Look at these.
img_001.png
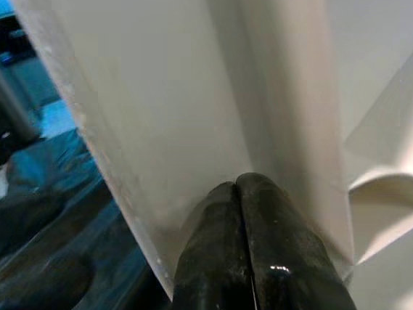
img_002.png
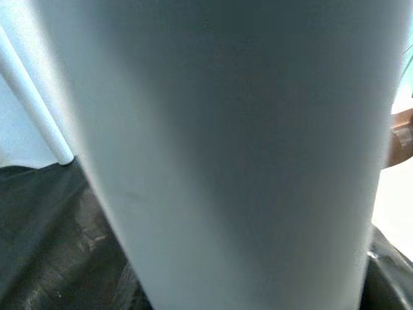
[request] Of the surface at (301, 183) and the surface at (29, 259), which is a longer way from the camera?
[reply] the surface at (29, 259)
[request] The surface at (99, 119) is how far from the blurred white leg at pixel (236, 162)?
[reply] approximately 2.5 centimetres
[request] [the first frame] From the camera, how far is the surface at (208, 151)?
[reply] approximately 9.9 centimetres
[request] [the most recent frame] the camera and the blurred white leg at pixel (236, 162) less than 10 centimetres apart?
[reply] yep
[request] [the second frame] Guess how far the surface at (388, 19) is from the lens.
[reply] approximately 4.3 centimetres
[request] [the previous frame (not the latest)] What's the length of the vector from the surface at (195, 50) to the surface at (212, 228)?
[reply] approximately 5.3 centimetres
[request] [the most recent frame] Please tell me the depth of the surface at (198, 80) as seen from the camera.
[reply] approximately 4.4 centimetres
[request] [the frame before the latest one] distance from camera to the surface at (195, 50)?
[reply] approximately 8.9 centimetres
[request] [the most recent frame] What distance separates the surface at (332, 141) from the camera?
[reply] approximately 5.0 centimetres
